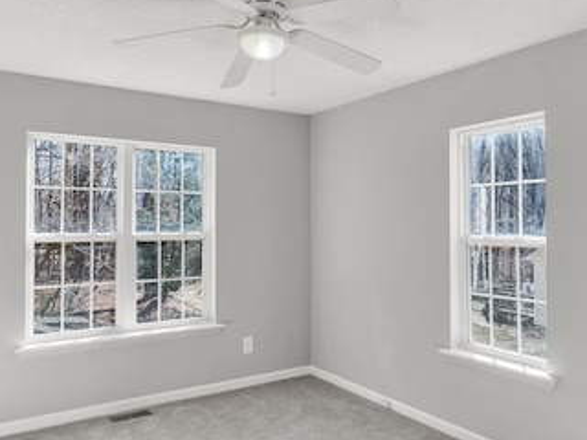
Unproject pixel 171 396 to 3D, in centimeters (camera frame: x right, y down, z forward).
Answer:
(-96, 140, 436)

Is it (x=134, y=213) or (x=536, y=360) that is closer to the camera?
(x=536, y=360)

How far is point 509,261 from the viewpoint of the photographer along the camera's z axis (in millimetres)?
3407

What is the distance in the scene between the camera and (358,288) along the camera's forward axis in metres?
4.53

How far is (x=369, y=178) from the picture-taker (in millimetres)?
4401

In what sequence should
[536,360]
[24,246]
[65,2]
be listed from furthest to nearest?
[24,246] → [536,360] → [65,2]

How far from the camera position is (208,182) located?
4.70m

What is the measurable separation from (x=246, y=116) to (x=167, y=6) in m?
2.21

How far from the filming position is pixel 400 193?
4.09 metres

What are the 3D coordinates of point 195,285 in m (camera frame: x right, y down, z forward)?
(-0.82, 0.55, 4.64)

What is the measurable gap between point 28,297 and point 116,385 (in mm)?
921

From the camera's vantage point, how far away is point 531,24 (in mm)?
2800

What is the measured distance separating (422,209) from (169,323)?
220 cm

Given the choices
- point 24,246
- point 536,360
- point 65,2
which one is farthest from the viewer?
point 24,246

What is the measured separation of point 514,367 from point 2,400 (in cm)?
333

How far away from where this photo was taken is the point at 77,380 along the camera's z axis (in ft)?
13.1

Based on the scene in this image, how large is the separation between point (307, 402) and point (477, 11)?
3.06 metres

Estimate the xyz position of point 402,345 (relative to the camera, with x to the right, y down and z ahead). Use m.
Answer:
(0.82, 0.94, 4.07)

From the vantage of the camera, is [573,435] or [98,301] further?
[98,301]

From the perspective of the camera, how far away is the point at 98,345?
401 centimetres

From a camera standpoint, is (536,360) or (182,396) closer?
(536,360)

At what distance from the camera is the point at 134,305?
430cm

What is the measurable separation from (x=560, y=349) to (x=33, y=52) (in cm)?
349
